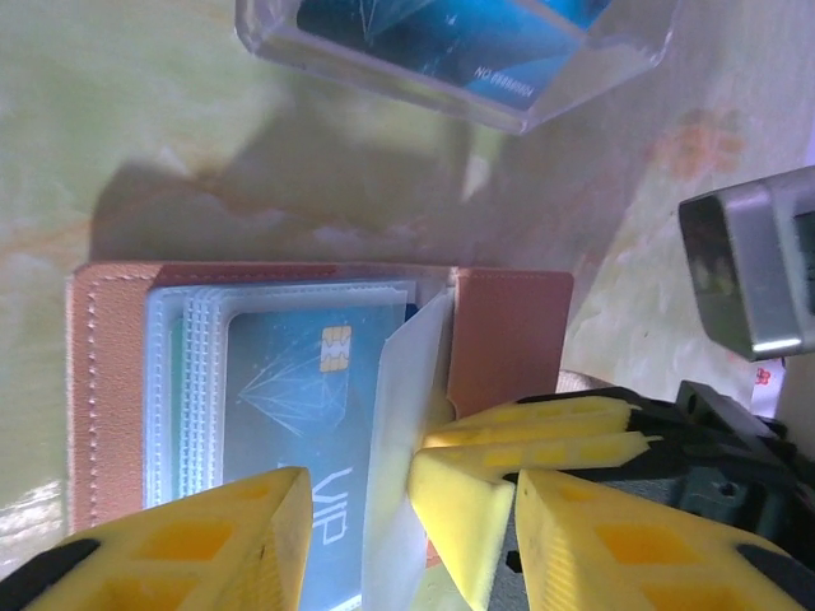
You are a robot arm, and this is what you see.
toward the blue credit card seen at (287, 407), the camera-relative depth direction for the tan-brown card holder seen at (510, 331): closer
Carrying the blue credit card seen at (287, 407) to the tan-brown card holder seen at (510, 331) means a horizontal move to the right in the frame.
